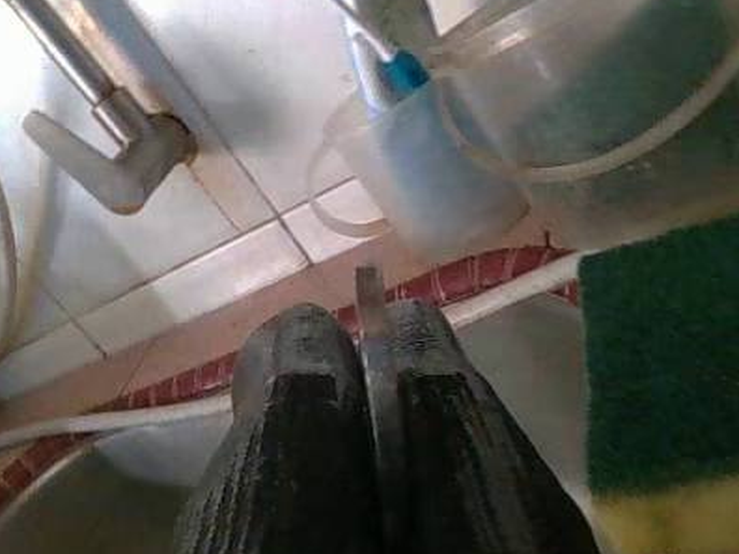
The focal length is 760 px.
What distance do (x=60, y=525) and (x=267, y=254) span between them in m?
0.218

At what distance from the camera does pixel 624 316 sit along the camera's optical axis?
0.223 metres

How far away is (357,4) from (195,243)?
223 millimetres

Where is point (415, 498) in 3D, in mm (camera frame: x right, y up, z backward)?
(4, -19, -64)

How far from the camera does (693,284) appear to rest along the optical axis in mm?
216

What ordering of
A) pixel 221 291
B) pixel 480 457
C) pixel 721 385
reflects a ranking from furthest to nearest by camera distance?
pixel 221 291 > pixel 721 385 > pixel 480 457

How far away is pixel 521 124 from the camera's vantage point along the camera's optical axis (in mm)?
267

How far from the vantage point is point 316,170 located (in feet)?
1.365

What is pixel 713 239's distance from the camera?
22.6cm

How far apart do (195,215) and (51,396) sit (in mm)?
194

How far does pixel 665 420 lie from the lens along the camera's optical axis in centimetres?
18.8

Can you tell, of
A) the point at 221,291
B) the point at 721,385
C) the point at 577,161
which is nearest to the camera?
the point at 721,385

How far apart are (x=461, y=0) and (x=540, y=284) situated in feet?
0.453

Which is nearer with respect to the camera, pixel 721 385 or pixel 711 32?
pixel 721 385

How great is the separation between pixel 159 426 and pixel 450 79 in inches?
10.03

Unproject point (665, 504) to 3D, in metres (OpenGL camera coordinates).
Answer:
(0.066, -0.052, -0.176)

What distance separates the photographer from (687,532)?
17.8 centimetres

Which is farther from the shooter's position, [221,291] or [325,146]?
[221,291]

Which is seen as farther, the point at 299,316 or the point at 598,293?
the point at 598,293

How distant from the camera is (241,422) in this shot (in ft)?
0.234

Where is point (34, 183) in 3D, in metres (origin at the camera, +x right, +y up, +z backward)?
(-0.210, 0.059, -0.455)

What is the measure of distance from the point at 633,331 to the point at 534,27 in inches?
4.15

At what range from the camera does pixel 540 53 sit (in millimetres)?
253
